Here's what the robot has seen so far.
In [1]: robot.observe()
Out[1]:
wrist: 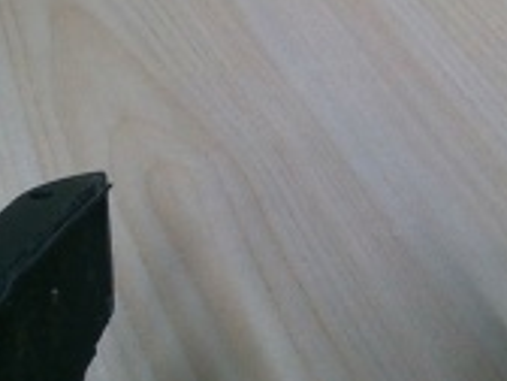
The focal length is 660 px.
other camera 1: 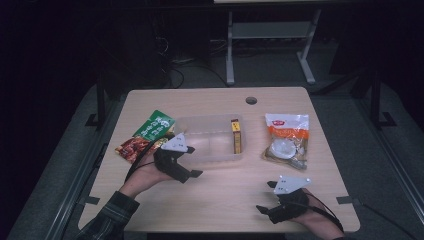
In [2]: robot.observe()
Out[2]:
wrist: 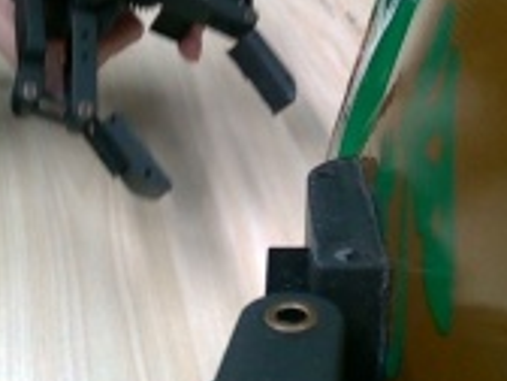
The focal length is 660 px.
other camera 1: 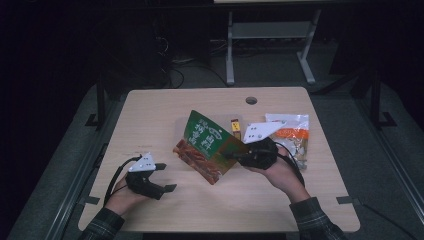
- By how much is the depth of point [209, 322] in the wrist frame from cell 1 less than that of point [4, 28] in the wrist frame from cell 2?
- 188 millimetres.
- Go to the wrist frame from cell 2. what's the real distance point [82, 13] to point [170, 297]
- Approximately 134 millimetres.
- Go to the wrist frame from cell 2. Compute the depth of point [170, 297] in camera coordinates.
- Approximately 313 millimetres.
